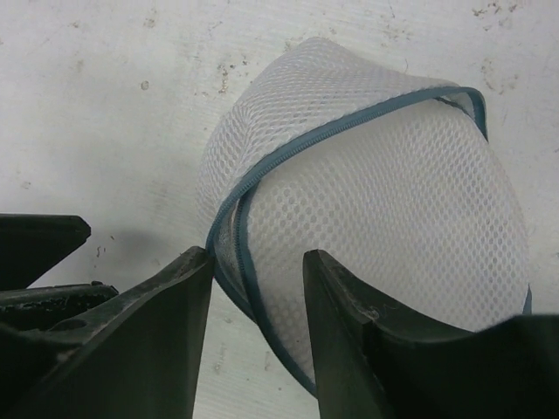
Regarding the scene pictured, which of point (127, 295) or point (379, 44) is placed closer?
point (127, 295)

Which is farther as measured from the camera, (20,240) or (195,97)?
(195,97)

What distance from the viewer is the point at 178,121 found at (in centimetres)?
27.3

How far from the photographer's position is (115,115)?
28.1 centimetres

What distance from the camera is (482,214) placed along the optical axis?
0.580ft

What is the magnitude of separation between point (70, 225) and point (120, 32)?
0.17 m

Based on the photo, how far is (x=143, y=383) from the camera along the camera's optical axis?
0.07 m

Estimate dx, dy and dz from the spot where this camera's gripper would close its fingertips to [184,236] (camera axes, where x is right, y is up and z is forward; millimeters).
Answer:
(-60, -2, 125)

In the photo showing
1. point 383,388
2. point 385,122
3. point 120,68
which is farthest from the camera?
point 120,68

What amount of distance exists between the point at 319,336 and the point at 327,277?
2.2 cm

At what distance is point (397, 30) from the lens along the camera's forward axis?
0.819 feet

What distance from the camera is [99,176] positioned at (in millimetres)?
284

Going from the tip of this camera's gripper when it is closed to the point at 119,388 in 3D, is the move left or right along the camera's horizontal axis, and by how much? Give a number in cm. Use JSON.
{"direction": "left", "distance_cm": 1.7}

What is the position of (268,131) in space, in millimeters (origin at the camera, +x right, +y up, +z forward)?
(-4, 31, 150)

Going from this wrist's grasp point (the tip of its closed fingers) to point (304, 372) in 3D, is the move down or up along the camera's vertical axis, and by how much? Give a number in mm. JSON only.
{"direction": "down", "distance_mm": 47}

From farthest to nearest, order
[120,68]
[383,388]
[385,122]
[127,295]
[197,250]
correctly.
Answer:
[120,68] > [385,122] > [197,250] > [127,295] > [383,388]

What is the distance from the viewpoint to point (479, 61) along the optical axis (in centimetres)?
24.2

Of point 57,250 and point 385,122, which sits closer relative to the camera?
point 385,122

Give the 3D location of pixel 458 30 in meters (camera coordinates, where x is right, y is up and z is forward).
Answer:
(0.114, 0.114, 0.244)

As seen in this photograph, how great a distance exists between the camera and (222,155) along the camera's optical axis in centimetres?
16.2

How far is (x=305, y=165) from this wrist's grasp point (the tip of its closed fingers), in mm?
40

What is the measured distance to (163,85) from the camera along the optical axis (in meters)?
0.28

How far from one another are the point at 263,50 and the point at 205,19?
49 mm

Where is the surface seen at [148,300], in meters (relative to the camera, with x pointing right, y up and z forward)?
(-0.030, -0.021, 0.086)

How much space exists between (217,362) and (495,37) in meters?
0.28

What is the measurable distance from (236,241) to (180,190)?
0.14 m

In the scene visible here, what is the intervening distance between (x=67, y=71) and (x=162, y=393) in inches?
11.34
